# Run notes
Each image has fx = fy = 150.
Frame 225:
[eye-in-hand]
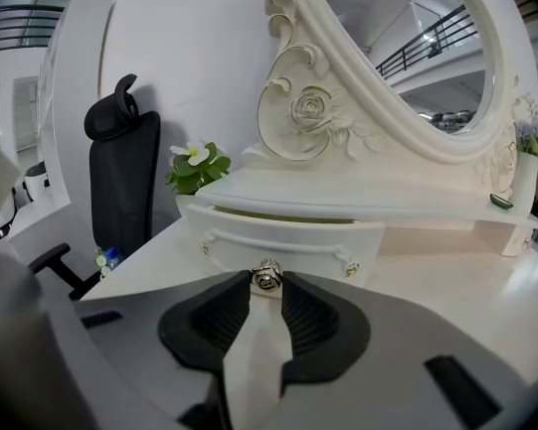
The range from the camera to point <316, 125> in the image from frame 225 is 18.0 centimetres.
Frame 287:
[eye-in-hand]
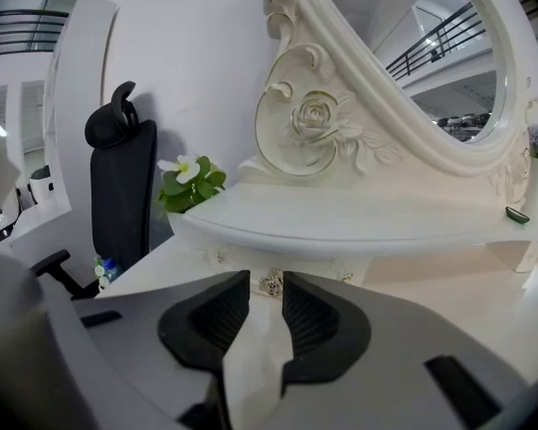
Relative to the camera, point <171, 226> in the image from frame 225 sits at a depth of 25.0 centimetres.
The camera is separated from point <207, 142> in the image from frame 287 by 31.2 centimetres.
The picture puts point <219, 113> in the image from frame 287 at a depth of 27.4 centimetres.
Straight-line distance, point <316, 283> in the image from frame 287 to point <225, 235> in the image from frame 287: 7.4 centimetres.
